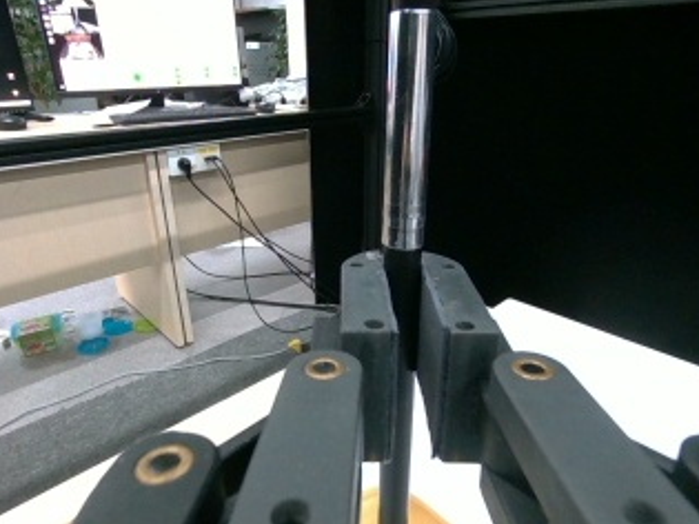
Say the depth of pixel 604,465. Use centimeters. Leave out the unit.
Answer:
5.2
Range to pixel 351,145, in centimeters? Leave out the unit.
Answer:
133.1
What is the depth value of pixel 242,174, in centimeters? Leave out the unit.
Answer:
161.6
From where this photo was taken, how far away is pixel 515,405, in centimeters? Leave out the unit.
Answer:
6.2
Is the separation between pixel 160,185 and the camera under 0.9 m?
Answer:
no
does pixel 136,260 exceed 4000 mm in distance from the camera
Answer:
no
